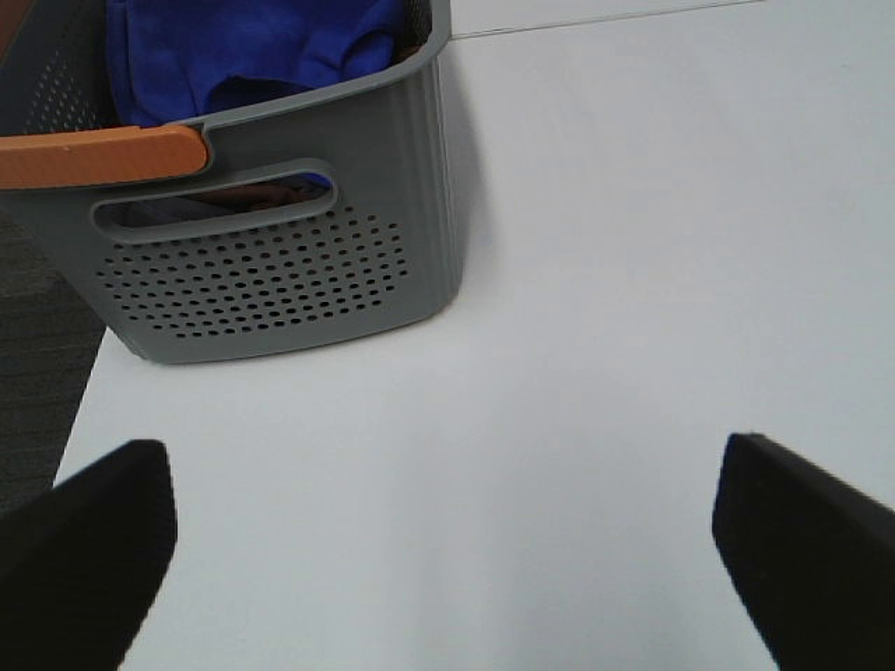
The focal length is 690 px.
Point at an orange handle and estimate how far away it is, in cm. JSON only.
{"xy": [106, 153], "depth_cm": 30.7}
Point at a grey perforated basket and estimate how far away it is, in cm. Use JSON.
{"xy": [281, 266], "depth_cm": 39.0}
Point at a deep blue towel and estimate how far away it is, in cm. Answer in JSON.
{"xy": [246, 51], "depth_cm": 56.3}
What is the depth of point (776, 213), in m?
0.498
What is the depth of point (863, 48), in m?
0.614
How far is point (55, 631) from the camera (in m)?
0.086
